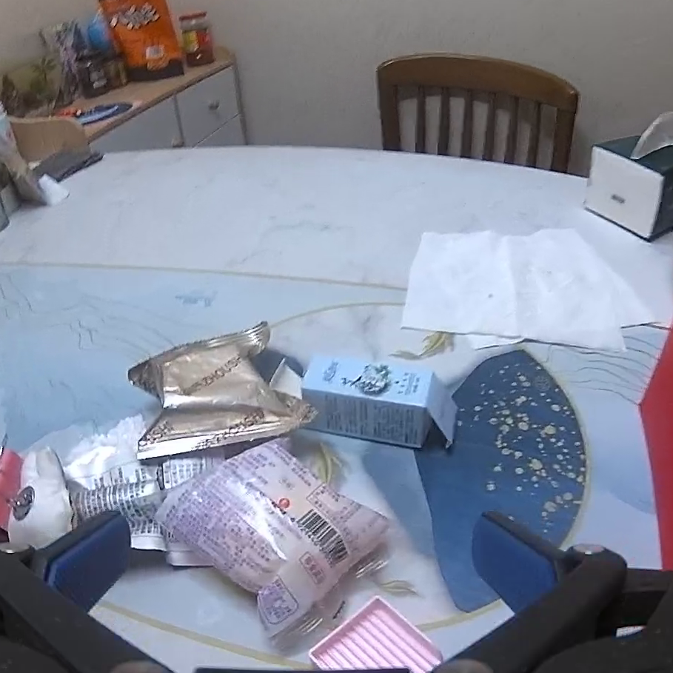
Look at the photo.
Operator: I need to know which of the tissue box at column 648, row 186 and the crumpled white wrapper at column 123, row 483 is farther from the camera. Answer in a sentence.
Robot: Of the tissue box at column 648, row 186 and the crumpled white wrapper at column 123, row 483, the more distant from the viewpoint is the tissue box.
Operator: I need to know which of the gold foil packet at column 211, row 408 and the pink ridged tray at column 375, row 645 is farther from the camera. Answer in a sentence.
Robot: Of the gold foil packet at column 211, row 408 and the pink ridged tray at column 375, row 645, the more distant from the viewpoint is the gold foil packet.
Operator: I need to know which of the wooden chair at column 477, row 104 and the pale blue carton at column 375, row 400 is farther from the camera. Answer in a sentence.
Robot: Of the wooden chair at column 477, row 104 and the pale blue carton at column 375, row 400, the more distant from the viewpoint is the wooden chair.
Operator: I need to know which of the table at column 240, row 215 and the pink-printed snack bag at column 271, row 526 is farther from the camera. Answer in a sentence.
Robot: Of the table at column 240, row 215 and the pink-printed snack bag at column 271, row 526, the more distant from the viewpoint is the table.
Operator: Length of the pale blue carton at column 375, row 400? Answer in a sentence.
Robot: The longest side of the pale blue carton at column 375, row 400 is approximately 0.088 metres.
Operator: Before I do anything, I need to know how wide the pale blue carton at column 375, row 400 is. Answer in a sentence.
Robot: The pale blue carton at column 375, row 400 is roughly 0.046 metres across.
